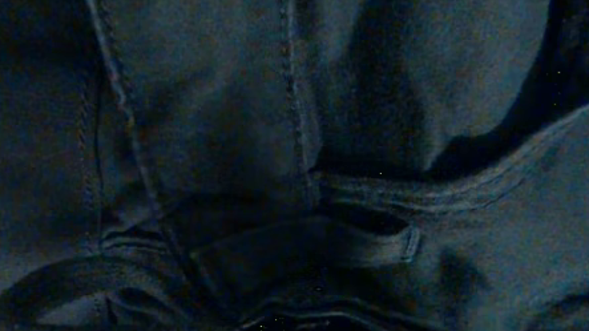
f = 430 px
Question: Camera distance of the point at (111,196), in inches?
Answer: approximately 4.4in

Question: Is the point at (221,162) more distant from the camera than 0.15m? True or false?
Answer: false

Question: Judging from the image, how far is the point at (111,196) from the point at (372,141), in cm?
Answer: approximately 7.5cm

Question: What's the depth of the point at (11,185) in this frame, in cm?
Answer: approximately 10.4cm

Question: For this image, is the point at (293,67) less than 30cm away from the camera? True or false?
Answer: true

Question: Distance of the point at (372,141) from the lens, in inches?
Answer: approximately 5.0in

